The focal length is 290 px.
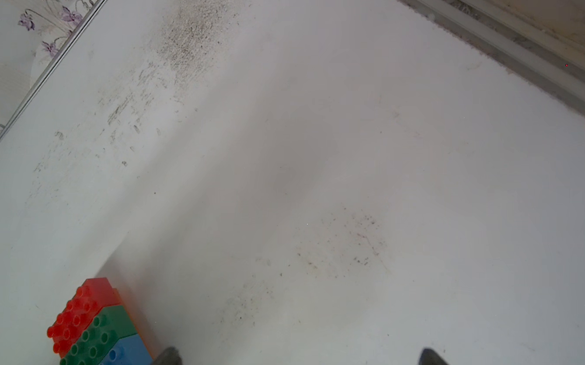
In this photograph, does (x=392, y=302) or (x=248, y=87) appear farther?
(x=248, y=87)

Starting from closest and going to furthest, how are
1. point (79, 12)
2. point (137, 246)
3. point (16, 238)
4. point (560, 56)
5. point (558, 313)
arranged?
point (558, 313) < point (560, 56) < point (137, 246) < point (16, 238) < point (79, 12)

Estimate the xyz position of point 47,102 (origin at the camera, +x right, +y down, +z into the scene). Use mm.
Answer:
(-346, -105, 419)

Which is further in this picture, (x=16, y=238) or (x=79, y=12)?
(x=79, y=12)

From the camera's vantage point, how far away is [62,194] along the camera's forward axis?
365 millimetres

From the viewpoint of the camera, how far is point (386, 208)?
0.230m

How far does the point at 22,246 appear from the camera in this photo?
14.54 inches

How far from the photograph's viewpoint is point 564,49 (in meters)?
0.249

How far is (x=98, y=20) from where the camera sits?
422mm

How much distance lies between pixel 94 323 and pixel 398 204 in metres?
0.275

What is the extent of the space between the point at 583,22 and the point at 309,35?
8.67 inches

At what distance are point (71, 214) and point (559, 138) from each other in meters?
0.477

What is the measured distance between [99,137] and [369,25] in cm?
33.0

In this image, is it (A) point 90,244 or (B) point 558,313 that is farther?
(A) point 90,244

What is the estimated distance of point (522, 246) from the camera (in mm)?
195

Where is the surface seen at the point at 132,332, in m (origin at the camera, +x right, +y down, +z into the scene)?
(-0.141, 0.124, 0.253)

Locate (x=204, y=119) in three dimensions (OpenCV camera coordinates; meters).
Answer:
(-0.093, -0.062, 0.313)

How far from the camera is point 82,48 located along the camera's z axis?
41.9 cm

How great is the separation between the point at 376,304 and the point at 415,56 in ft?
0.627

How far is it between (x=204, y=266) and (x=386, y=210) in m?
0.170

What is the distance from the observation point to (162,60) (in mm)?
357

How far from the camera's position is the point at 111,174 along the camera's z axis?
343 millimetres

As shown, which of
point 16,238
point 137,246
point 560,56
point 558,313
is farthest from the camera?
point 16,238
